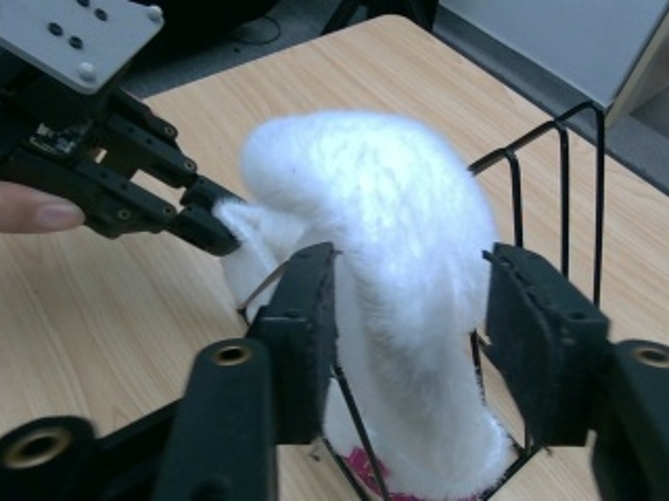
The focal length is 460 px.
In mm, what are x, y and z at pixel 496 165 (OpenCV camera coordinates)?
(154, -80, 419)

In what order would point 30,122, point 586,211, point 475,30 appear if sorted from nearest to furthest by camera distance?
point 30,122 → point 586,211 → point 475,30

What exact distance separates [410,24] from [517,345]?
1.852ft

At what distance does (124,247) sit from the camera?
1.189 ft

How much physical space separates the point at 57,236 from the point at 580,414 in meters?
0.391

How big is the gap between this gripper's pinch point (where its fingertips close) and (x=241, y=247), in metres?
0.165

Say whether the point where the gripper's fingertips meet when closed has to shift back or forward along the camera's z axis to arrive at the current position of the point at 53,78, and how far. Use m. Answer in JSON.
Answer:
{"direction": "forward", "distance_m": 0.070}

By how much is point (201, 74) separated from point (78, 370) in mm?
1426

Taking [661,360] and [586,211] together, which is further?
[586,211]

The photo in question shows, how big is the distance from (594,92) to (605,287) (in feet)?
4.074

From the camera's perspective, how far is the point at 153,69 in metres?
1.556

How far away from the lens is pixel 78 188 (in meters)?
0.215

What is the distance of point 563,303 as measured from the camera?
0.245ft

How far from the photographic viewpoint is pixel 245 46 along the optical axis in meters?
1.633

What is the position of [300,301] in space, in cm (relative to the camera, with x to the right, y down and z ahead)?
(-0.6, 0.9, 8.0)

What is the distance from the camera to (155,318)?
1.073ft

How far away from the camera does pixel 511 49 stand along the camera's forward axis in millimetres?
1466

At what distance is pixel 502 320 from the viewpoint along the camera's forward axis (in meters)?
0.091

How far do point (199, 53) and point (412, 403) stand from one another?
1700mm

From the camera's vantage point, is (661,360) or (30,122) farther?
(30,122)

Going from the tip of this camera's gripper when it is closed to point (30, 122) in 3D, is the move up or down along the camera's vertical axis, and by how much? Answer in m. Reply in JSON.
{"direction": "up", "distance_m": 0.060}

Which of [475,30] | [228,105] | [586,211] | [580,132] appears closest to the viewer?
[586,211]

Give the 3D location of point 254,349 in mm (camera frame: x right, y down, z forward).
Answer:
(-12, 15, 70)

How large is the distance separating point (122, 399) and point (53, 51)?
21.1cm

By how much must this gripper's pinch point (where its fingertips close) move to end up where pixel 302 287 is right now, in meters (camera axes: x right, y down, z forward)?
(-0.024, 0.000, -0.026)

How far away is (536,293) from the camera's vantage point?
3.11 inches

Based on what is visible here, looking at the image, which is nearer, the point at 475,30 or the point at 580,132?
the point at 580,132
